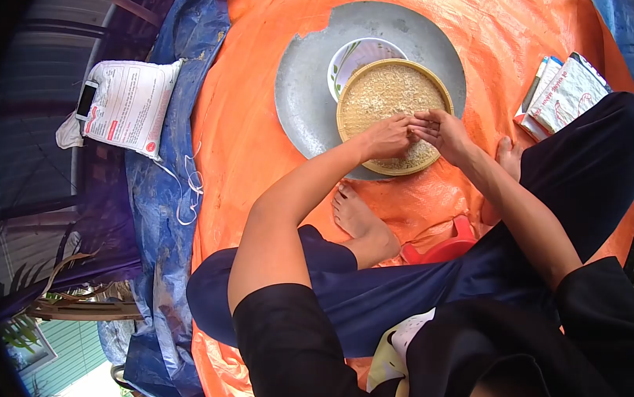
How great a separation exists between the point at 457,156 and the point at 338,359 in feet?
1.15

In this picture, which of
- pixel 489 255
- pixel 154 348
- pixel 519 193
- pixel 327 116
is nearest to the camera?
pixel 519 193

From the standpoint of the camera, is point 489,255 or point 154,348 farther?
point 154,348

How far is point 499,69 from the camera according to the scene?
41.8 centimetres

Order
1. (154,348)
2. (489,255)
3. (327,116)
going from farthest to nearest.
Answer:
(154,348) → (327,116) → (489,255)

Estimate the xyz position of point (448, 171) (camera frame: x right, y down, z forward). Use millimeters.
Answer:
(339, -72, 554)

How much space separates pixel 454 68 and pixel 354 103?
0.28 m

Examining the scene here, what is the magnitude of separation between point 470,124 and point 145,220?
1288 millimetres

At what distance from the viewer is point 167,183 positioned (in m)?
0.87

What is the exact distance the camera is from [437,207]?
558 millimetres

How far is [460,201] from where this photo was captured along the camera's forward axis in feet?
1.80

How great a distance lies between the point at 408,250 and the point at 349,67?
498 millimetres

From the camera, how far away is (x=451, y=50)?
1.444ft

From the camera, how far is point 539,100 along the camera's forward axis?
361 millimetres

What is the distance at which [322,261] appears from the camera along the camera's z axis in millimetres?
363

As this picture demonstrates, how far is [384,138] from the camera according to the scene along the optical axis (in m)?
0.45

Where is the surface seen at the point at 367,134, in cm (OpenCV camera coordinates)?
(9.9, -13.0, 46.5)

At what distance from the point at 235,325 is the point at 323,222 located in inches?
18.99

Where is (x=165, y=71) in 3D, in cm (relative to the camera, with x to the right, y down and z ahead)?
(-63.3, -50.6, 73.0)

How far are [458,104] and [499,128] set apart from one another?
0.458 ft

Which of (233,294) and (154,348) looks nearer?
(233,294)

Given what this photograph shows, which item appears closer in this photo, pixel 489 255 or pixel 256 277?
pixel 256 277

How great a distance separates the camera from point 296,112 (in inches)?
24.74
